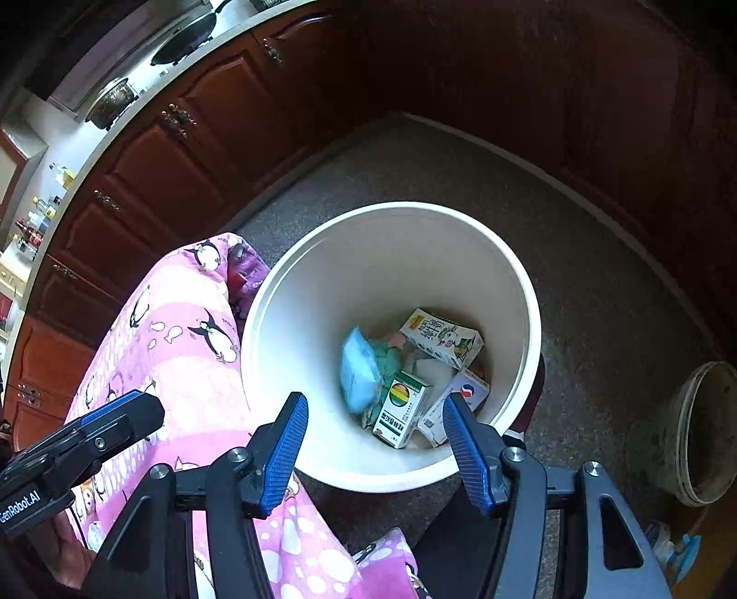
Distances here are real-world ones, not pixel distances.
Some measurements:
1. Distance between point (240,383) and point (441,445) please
27.2 cm
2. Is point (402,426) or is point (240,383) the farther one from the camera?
Point (402,426)
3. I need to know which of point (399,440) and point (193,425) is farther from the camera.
Point (399,440)
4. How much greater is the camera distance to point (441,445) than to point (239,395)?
13.9 cm
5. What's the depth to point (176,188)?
84.8 cm
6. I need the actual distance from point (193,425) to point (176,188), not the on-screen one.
114.0 cm
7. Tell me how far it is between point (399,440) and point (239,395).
25.4 cm
